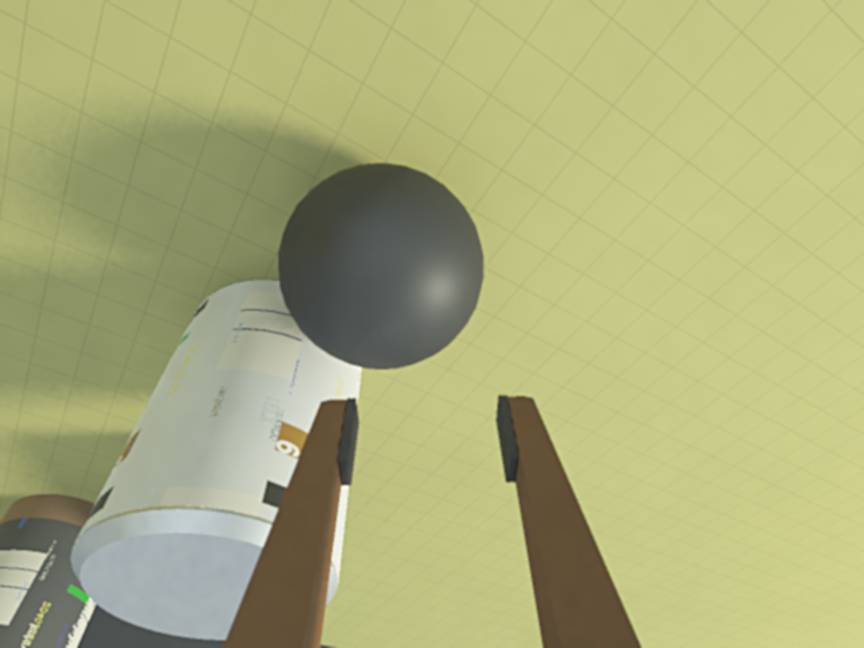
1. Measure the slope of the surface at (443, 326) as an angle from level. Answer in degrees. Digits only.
37
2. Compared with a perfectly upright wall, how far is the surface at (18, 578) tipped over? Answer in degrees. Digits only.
0
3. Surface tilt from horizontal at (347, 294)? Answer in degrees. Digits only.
23
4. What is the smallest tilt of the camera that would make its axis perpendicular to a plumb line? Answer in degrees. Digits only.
51
